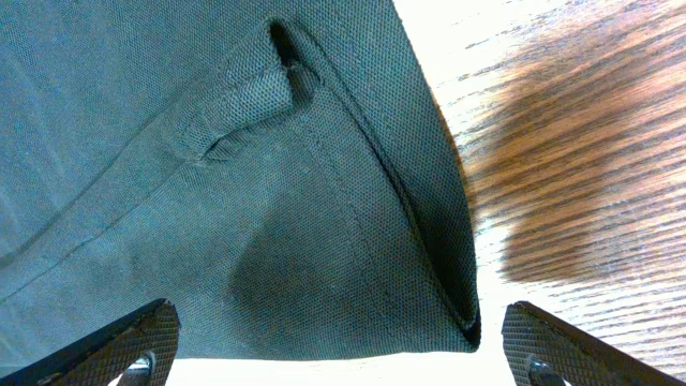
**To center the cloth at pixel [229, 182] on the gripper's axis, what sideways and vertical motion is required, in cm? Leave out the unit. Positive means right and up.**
-4.0, 2.1

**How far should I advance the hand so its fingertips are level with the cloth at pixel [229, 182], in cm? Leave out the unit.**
4.5

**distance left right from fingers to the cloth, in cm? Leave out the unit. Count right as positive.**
-4.0

